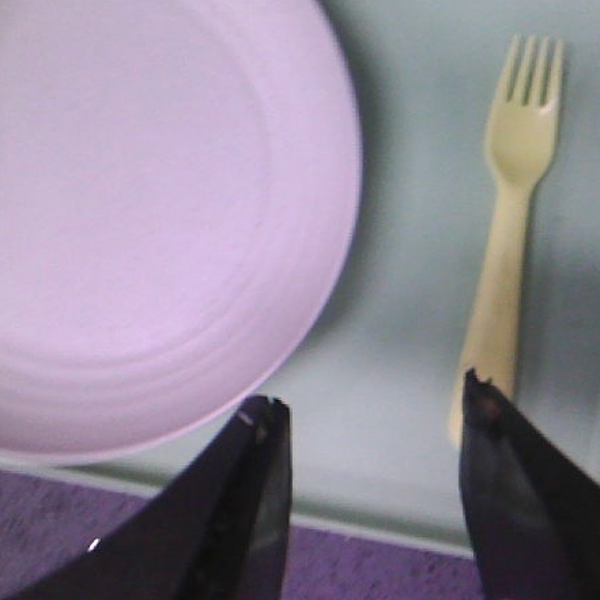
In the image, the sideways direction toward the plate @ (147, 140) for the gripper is left.
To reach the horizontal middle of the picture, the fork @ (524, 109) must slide left.
